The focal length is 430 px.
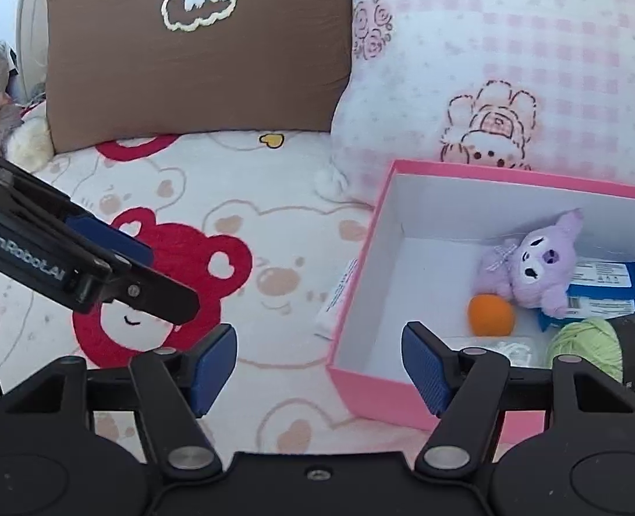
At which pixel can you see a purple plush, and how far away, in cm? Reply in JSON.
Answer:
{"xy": [536, 262], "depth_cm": 31.4}

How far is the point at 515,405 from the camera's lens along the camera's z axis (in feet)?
0.287

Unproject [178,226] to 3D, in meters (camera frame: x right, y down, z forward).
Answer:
(-0.164, -0.036, 0.498)

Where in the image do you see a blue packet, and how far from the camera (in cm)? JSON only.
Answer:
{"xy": [606, 283], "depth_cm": 32.2}

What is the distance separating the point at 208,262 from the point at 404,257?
0.205 m

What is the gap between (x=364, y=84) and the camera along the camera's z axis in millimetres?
421

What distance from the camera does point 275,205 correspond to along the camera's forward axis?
483 mm

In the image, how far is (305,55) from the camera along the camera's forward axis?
45.9 cm

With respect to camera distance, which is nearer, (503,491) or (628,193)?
(503,491)

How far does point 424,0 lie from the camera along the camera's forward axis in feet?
1.168

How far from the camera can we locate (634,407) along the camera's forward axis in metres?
0.063

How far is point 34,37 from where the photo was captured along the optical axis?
823mm

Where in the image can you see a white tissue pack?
(335,304)

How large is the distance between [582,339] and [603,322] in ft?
0.070

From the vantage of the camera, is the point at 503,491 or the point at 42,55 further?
the point at 42,55

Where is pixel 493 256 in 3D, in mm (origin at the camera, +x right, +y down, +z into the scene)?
(153, 0, 360)

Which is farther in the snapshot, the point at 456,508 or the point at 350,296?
the point at 350,296

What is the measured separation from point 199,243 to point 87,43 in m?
0.393

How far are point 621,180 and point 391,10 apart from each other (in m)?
0.275

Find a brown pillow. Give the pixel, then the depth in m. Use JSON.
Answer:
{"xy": [199, 24], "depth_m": 0.468}

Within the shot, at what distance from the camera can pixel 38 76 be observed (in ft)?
3.069

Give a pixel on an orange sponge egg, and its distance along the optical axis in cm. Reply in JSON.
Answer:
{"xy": [489, 315], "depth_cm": 32.7}

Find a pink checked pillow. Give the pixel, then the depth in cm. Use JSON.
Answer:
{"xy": [543, 24], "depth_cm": 31.8}
